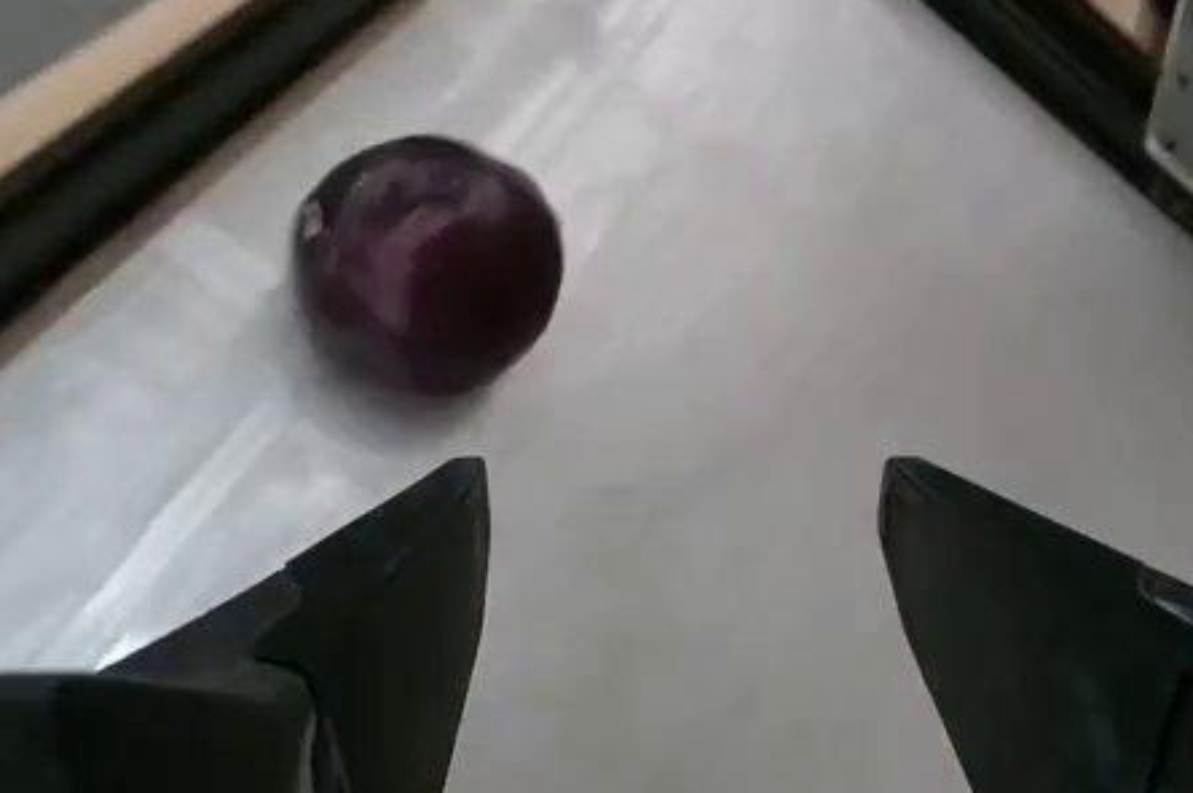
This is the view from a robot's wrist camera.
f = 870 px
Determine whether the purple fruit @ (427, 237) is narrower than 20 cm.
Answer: yes
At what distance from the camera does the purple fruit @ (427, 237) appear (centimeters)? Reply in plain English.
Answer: 20.4 cm.
